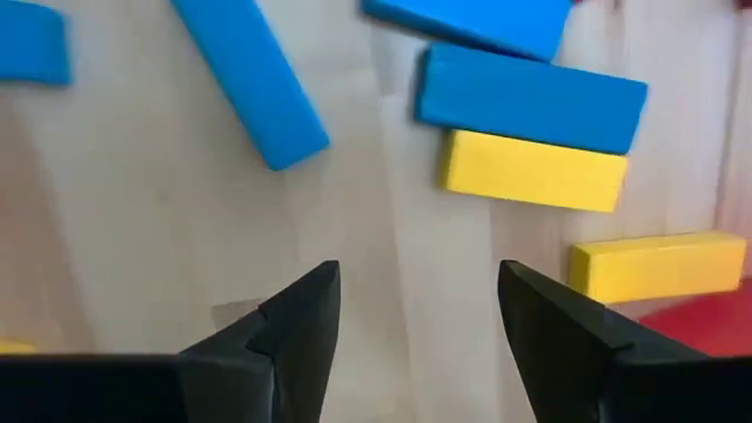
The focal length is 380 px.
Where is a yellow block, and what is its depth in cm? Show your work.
Position in the image: (499, 166)
Endpoints: (530, 201), (539, 144)
Span in pixels = sqrt((539 - 530)^2 + (201 - 144)^2) = 58 px
Actual span ≈ 2.3 cm
Distance = focal length * actual span / span in pixels = 380 * 2.3 / 58 = 15.1 cm
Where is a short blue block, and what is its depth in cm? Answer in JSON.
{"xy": [512, 27], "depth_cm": 14.0}
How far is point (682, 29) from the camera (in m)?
0.16
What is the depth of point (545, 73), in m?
0.14
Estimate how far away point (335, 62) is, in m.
0.15
